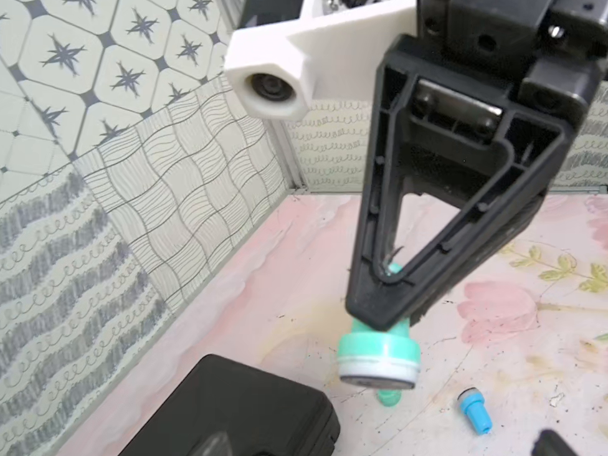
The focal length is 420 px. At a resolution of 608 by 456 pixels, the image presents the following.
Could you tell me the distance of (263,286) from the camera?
71.9cm

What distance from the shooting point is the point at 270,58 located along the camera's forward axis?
0.555ft

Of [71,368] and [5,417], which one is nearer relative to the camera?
[5,417]

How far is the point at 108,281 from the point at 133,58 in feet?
1.060

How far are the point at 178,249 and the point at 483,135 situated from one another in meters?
0.712

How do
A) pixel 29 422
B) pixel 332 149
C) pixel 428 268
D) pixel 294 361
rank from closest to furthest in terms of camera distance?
pixel 428 268 < pixel 294 361 < pixel 29 422 < pixel 332 149

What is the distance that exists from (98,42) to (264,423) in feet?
1.826

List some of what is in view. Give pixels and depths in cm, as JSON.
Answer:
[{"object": "teal stamp", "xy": [377, 354], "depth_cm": 12.0}]

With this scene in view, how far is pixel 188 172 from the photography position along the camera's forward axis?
2.617 feet

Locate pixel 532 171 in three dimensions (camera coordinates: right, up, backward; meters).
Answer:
(0.066, 0.015, -0.111)

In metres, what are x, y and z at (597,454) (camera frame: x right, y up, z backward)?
(0.260, -0.189, -0.334)

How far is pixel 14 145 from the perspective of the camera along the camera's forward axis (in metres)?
0.593

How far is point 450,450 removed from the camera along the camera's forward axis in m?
0.391

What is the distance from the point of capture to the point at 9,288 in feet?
1.939

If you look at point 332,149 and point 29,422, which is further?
point 332,149

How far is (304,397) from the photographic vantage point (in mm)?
429

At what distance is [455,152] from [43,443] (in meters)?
0.684

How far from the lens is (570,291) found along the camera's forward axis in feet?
1.547
